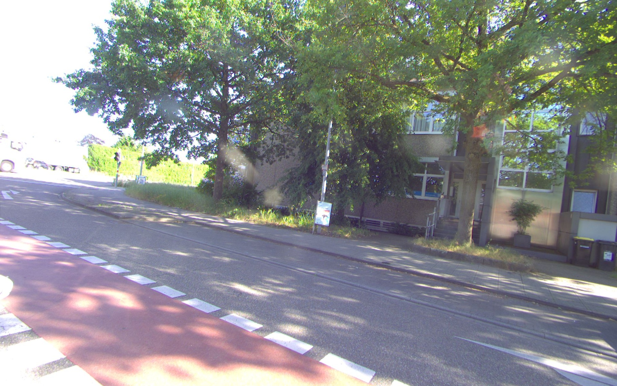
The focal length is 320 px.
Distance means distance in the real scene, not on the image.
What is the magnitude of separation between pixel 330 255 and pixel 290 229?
13.3 ft

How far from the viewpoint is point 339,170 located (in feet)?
45.8

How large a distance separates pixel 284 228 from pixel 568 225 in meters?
11.8

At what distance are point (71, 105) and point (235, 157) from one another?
11.0 meters

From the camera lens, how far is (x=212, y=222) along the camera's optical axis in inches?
483

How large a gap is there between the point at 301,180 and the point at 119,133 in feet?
35.3

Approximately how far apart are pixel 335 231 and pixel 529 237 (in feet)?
29.3

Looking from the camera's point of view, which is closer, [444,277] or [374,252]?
[444,277]

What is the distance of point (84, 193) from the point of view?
1853cm

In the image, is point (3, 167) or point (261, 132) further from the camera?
point (3, 167)

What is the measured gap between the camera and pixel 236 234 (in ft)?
34.7

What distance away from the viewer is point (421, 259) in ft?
30.9

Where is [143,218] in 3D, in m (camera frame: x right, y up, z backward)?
(-5.98, -0.59, -11.36)

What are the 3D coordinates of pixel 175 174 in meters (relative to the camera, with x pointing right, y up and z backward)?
(-32.06, 6.28, -75.76)

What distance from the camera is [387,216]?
783 inches

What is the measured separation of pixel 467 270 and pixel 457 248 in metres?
1.64

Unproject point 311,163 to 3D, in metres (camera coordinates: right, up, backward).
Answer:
(0.08, 1.67, -14.41)

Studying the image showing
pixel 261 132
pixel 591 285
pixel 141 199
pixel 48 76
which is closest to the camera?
pixel 591 285

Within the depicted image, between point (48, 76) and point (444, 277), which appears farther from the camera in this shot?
point (48, 76)

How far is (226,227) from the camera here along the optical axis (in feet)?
37.8

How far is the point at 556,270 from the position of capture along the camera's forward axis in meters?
10.2

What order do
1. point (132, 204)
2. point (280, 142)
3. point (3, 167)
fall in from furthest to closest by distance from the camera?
point (3, 167) → point (280, 142) → point (132, 204)

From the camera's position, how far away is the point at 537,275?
8800 mm
